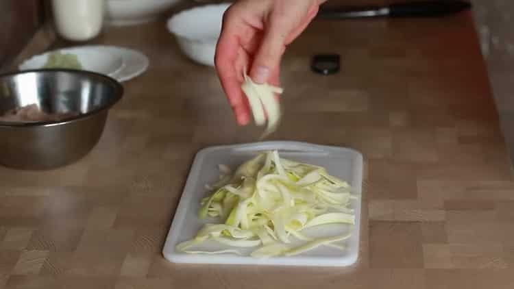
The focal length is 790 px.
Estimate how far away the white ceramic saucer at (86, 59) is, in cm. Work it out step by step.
Opposite edges: (30, 57), (145, 71)
Actual span ≈ 24.8 cm
Apparent span = √((145 − 30)² + (71 − 57)²) = 116 px
Distance from the camera = focal length × actual span / apparent span = 790 × 24.8 / 116 = 168.9 cm
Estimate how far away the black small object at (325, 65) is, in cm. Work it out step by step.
Opposite edges: (310, 64), (340, 64)
Actual span ≈ 6.3 cm
Apparent span = 340 − 310 = 30 px
Distance from the camera = focal length × actual span / apparent span = 790 × 6.3 / 30 = 165.9 cm
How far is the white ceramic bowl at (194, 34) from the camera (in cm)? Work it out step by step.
Opposite edges: (166, 27), (221, 27)
Actual span ≈ 12.6 cm
Apparent span = 221 − 166 = 55 px
Distance from the camera = focal length × actual span / apparent span = 790 × 12.6 / 55 = 181.0 cm
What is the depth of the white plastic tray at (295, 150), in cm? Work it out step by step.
Opposite edges: (178, 202), (361, 205)
Actual span ≈ 27.2 cm
Apparent span = √((361 − 178)² + (205 − 202)²) = 183 px
Distance from the camera = focal length × actual span / apparent span = 790 × 27.2 / 183 = 117.4 cm
